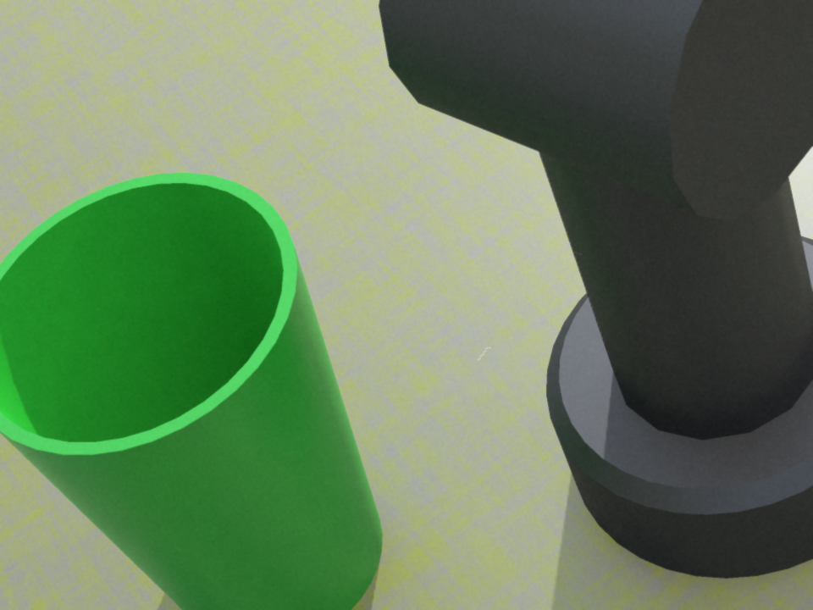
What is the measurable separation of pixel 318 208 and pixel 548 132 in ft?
0.700

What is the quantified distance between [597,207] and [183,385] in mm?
139

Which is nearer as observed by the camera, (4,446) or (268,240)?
(268,240)

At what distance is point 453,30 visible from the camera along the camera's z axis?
37.6 centimetres

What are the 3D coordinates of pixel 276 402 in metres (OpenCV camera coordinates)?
(-0.027, 0.020, 0.427)

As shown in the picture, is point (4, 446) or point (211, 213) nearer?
point (211, 213)

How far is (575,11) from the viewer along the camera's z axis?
35.7 cm

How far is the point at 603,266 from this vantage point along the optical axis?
41.7 cm

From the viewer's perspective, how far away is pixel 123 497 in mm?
429

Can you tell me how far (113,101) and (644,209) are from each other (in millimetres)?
279

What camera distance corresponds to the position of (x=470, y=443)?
516mm

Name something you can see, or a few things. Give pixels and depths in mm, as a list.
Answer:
- cup (152,349): 489 mm

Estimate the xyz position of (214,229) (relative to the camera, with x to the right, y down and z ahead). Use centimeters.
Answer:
(-4.3, -1.7, 46.3)

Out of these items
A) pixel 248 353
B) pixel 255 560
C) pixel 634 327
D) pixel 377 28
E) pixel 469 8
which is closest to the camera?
pixel 469 8

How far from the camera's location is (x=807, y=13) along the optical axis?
37.3 centimetres

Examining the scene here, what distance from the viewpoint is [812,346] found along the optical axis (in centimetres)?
45.1

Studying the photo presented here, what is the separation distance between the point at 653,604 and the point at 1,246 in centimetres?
23.8

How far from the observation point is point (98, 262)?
46.9cm
